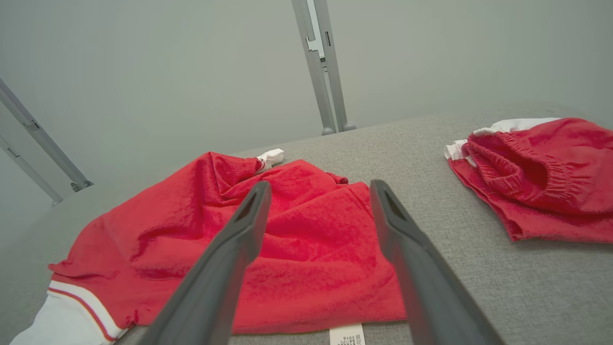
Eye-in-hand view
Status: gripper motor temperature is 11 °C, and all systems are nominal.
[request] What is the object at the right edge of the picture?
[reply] It is a bundled red and white piece of fabric, apparently a garment.
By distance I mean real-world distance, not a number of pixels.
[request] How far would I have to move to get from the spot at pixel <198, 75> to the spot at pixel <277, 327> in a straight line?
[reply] Around 0.716 m.
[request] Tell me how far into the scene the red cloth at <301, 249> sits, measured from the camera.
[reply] Around 0.248 m.
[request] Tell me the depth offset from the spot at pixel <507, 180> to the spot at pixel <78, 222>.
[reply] Around 0.211 m.
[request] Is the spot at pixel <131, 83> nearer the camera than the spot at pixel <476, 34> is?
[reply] No.
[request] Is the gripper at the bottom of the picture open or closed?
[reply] The gripper is open, with a gap between its two fingers.
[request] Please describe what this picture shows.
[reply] Two red and white fabric items lie on a grey surface in front of a pale wall, with the two dark fingers of a gripper in the foreground.
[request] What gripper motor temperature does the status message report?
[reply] 11 °C
